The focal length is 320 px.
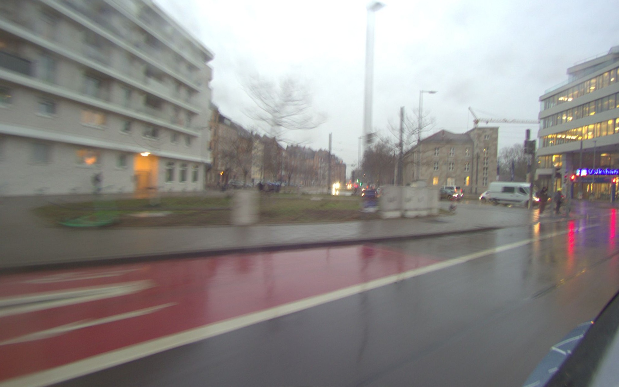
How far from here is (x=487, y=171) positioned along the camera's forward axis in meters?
76.4

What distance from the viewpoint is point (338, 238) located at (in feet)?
29.2

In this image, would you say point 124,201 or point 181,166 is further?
point 181,166

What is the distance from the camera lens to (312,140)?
44.0 ft

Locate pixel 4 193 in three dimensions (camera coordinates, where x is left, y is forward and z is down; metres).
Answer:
(18.63, 19.82, 0.20)

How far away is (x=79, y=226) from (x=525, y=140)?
33.9 m

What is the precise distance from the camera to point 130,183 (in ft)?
99.7

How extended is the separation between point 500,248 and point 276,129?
329 inches

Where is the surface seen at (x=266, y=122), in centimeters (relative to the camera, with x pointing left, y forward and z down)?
(168, 1387, -279)

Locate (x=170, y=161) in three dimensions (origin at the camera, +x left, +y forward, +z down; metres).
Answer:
(15.52, 36.71, -3.18)

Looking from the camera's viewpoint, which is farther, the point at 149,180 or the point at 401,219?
the point at 149,180

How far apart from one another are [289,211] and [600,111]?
6007 centimetres

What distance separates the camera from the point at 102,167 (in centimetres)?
2718

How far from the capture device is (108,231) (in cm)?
870

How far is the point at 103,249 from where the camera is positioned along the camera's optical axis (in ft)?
22.1

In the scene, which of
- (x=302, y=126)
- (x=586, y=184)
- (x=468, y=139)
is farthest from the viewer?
(x=468, y=139)

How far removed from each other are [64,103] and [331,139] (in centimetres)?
3363

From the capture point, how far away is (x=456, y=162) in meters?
78.8

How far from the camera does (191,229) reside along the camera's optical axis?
9411 millimetres

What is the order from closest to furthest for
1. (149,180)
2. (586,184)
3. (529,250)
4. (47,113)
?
1. (529,250)
2. (47,113)
3. (149,180)
4. (586,184)

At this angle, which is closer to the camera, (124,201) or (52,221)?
(52,221)

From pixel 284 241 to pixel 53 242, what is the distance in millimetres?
5260

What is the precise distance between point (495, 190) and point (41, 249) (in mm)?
39165
